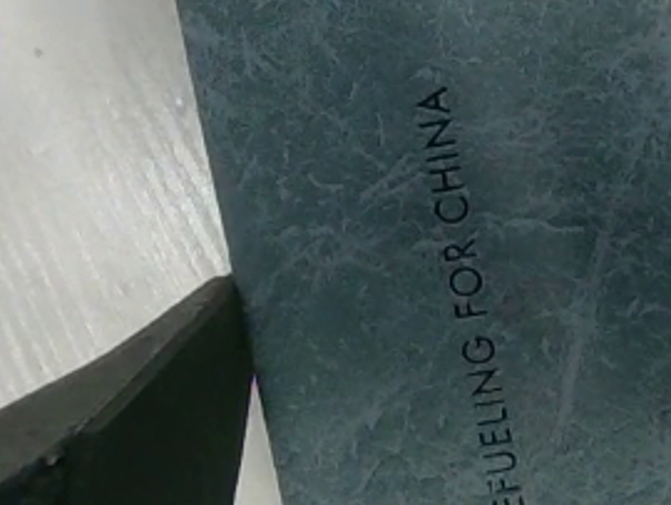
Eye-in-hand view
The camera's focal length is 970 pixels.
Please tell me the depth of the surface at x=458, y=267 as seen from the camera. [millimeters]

131

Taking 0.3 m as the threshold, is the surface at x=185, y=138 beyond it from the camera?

No

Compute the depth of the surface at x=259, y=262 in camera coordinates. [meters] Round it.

0.14

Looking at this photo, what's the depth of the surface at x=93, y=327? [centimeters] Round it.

18

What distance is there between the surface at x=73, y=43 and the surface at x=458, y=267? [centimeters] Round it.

8

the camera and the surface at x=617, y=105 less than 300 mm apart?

Yes

